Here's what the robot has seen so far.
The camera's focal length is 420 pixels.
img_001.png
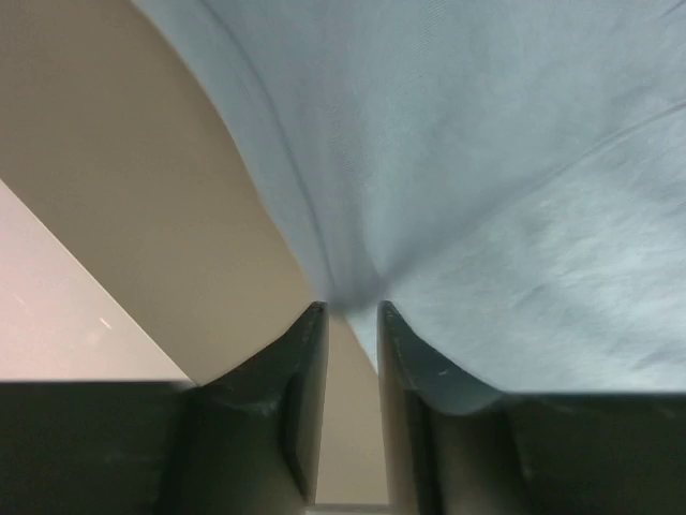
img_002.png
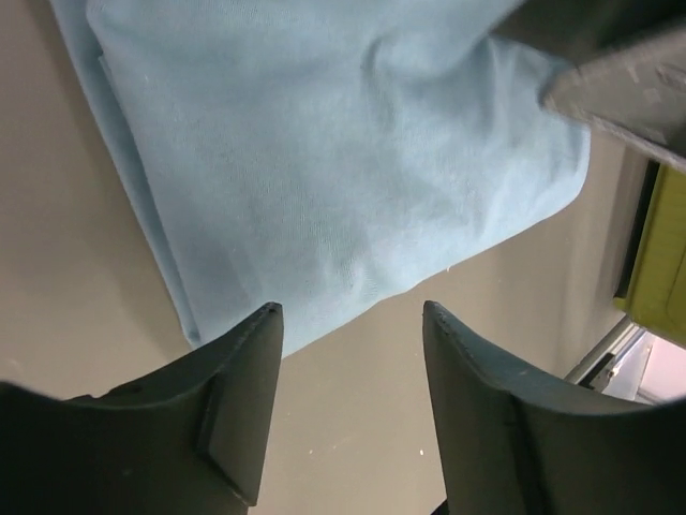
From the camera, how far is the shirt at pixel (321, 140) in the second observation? about 16.1 cm
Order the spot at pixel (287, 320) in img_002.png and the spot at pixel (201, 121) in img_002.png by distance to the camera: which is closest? the spot at pixel (201, 121) in img_002.png
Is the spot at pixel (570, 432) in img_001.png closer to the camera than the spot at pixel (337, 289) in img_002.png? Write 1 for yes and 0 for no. 1
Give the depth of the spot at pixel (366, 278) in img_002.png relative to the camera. about 18.5 cm
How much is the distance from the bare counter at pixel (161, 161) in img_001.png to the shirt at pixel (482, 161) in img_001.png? about 14.1 cm
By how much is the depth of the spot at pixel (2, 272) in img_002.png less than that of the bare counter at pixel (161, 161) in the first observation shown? 5.2 cm
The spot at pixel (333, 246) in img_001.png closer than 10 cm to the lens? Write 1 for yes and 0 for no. 0
